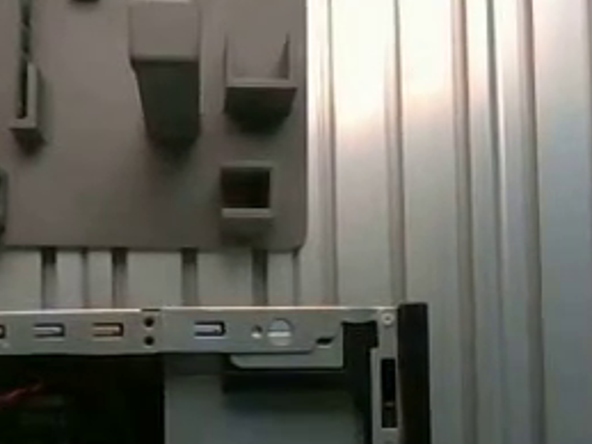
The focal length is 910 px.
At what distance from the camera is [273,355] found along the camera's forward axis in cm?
33.8

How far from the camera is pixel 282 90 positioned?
49.3cm

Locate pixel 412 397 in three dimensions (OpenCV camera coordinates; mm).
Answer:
(44, 67, 342)

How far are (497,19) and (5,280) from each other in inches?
12.77

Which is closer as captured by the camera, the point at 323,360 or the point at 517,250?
the point at 323,360

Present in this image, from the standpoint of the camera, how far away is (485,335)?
1.720 ft

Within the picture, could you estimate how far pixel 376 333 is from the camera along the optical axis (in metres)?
0.35

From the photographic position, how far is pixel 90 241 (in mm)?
505

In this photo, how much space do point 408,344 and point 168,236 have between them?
0.20 metres

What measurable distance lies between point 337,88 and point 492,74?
0.304 ft

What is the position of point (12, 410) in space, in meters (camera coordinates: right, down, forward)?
(-0.152, 0.100, 0.468)

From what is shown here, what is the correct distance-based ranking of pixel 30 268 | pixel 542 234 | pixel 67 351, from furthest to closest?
1. pixel 542 234
2. pixel 30 268
3. pixel 67 351

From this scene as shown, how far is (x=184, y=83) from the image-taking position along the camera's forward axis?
42.1 centimetres

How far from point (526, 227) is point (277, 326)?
0.25 m

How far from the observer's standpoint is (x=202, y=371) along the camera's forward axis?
0.35m

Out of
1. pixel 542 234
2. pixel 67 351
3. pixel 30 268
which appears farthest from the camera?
pixel 542 234

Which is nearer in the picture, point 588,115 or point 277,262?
point 277,262

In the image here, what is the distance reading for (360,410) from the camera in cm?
34.9

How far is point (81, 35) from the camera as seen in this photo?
0.52m

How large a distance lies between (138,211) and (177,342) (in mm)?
189

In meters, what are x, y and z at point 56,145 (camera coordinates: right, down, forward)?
(-0.135, -0.042, 0.510)

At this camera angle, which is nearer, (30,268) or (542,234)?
(30,268)
